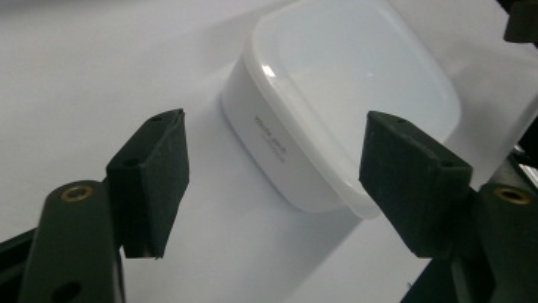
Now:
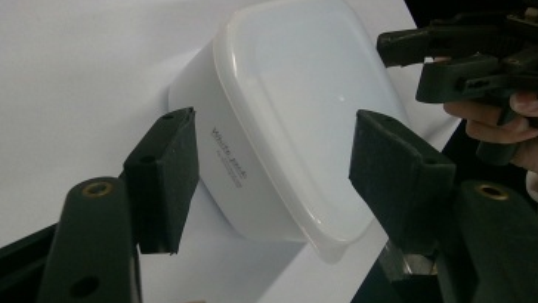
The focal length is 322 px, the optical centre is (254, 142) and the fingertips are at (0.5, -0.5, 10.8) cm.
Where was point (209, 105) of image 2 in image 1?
[249, 99]
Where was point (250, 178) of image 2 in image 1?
[290, 153]
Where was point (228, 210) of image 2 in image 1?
[280, 185]
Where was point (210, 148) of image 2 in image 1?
[255, 132]
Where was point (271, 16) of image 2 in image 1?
[294, 18]
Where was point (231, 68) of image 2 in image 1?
[260, 68]
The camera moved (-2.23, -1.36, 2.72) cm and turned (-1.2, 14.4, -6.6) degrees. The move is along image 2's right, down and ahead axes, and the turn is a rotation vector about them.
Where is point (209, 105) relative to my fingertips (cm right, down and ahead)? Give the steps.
In image 1: (249, 99)
Lens distortion: small
Corrected for the turn = (249, 99) rotated by (1.2, -14.4, 6.6) degrees = (172, 85)
Shift in x = 172 - 209 = -37 px
Pixels from centre = 172 - 254 = -82 px
Depth = (focal length * move right - pixels from centre * move ahead) / shift = (322 * (-2.23) - (-82) * 2.72) / (-37) = (-718.06 - (-223.04)) / (-37) = -495.02 / (-37) = 13.4 cm
Right of the camera = (x - centre x) * depth / focal length = (209 - 254) * 13.4 / 322 = -1.9 cm
Down from the camera = (y - centre y) * depth / focal length = (105 - 142) * 13.4 / 322 = -1.5 cm
Offset = (right, down, depth) - fingertips = (-1.9, -1.5, 13.4) - (0.5, -0.5, 10.8) = (-2.4, -1.0, 2.6) cm
Between the fingers? no
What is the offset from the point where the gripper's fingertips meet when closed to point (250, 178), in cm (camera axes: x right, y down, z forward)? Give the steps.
In image 1: (290, 153)
Lens distortion: small
Corrected for the turn = (290, 153) rotated by (1.2, -14.4, 6.6) degrees = (208, 146)
Shift in x = 208 - 250 = -42 px
Pixels from centre = 208 - 254 = -46 px
Depth = (focal length * move right - pixels from centre * move ahead) / shift = (322 * (-2.23) - (-46) * 2.72) / (-42) = (-718.06 - (-125.12)) / (-42) = -592.94 / (-42) = 14.1 cm
Right of the camera = (x - centre x) * depth / focal length = (250 - 254) * 14.1 / 322 = -0.2 cm
Down from the camera = (y - centre y) * depth / focal length = (178 - 142) * 14.1 / 322 = 1.6 cm
Offset = (right, down, depth) - fingertips = (-0.2, 1.6, 14.1) - (0.5, -0.5, 10.8) = (-0.7, 2.1, 3.3) cm
Between the fingers? no
